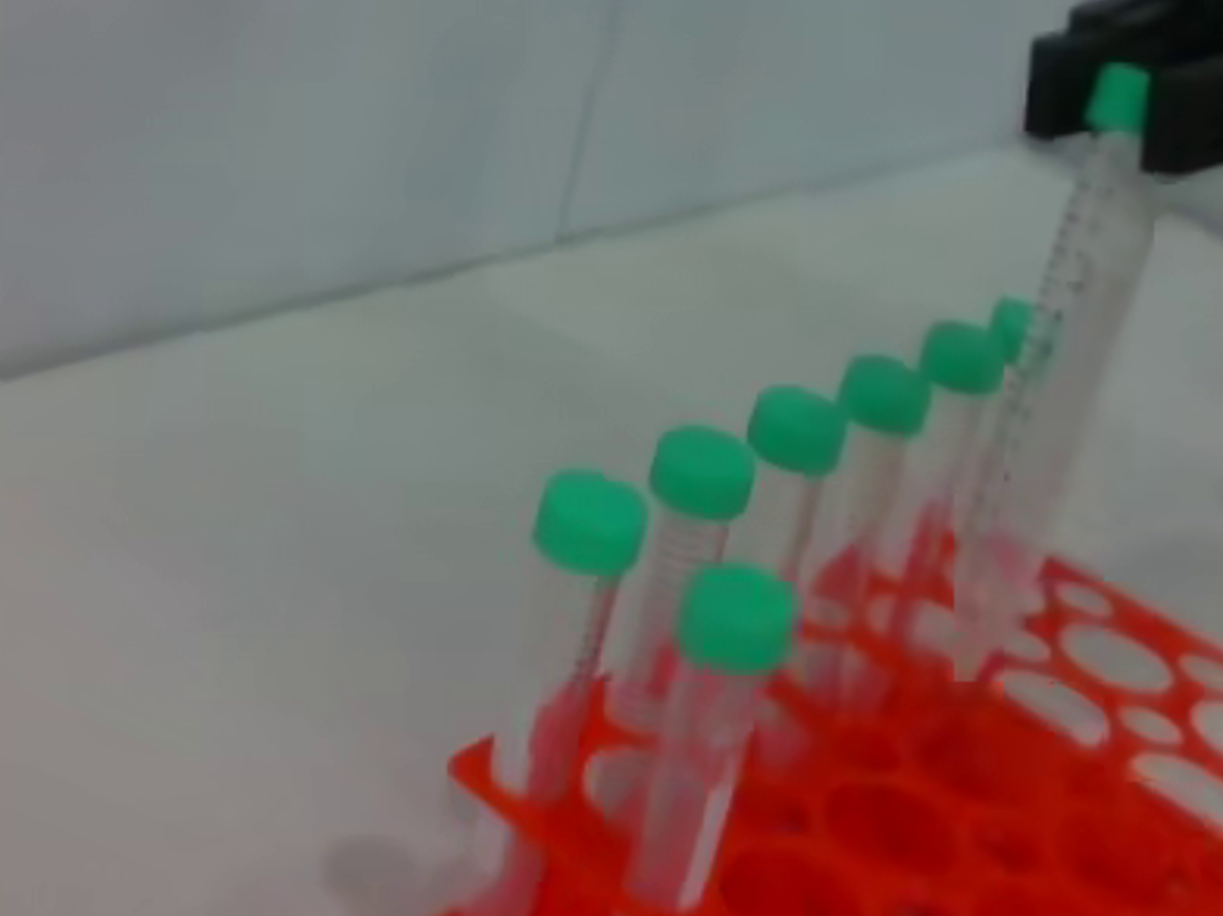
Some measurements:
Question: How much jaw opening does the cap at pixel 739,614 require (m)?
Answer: About 0.019 metres.

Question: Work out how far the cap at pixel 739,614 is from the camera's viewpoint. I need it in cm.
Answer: 33.7 centimetres or so.

